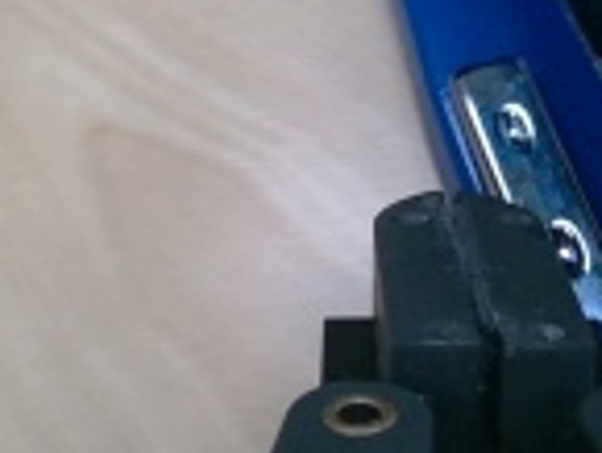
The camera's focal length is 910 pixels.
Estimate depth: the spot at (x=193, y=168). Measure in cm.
about 13.1 centimeters
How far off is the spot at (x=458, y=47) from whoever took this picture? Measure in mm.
about 109 millimeters
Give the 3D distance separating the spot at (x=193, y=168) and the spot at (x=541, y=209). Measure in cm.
about 5.6 centimeters
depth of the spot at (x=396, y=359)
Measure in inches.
about 3.0 inches
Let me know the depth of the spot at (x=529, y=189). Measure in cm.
about 9.4 centimeters
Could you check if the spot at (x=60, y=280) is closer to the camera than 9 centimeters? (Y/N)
N
